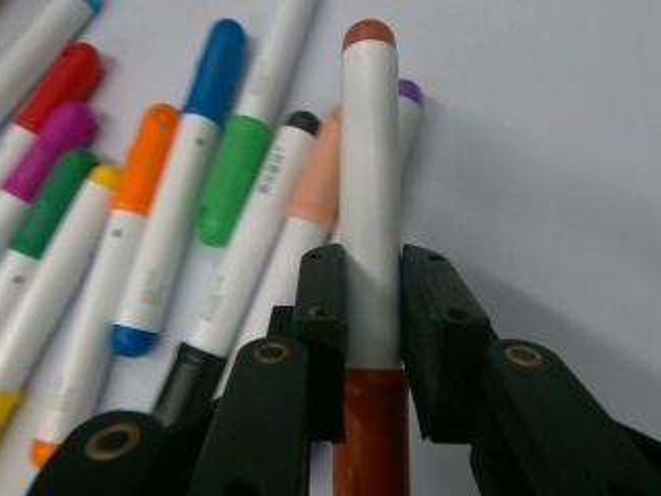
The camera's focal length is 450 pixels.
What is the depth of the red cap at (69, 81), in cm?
19.9
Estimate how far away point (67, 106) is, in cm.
19.0
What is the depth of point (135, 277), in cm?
15.8
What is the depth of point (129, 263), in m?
0.163
